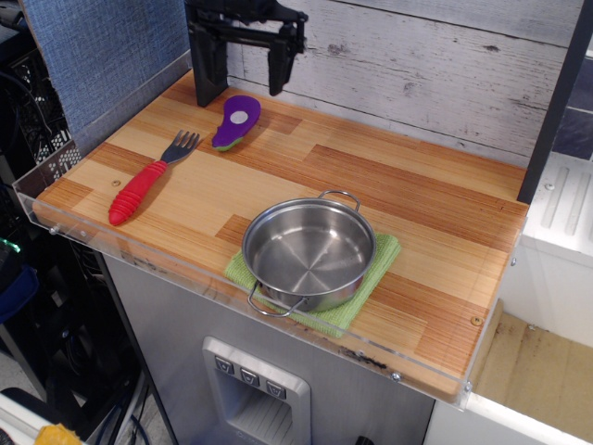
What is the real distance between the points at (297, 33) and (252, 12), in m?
0.04
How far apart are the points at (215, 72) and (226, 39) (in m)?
0.03
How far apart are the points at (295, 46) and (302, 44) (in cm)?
0.7
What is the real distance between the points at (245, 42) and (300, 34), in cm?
4.8
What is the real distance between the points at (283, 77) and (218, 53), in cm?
6.3
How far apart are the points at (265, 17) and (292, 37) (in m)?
0.03
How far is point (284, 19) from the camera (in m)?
0.43
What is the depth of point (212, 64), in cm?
47.3
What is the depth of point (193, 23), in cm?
46.6
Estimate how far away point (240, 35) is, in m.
0.46
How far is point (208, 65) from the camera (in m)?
0.47
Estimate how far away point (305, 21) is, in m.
0.43
